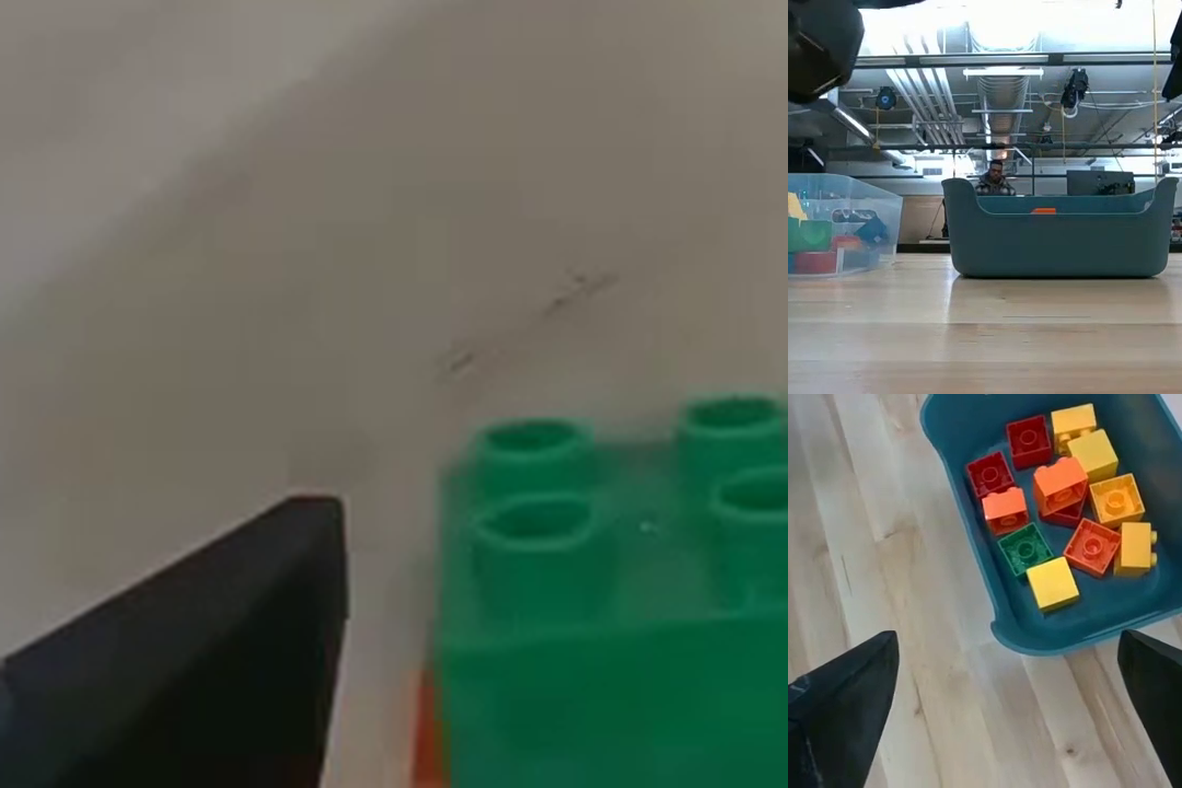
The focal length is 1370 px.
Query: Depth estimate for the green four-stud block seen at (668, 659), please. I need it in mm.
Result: about 84 millimetres
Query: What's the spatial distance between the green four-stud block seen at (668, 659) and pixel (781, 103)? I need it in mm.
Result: about 47 millimetres
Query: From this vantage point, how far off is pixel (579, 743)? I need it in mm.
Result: about 86 millimetres
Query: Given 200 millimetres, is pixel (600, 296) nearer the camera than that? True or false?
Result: true
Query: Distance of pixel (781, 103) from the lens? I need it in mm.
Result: about 105 millimetres
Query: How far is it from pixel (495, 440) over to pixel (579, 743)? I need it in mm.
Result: about 30 millimetres
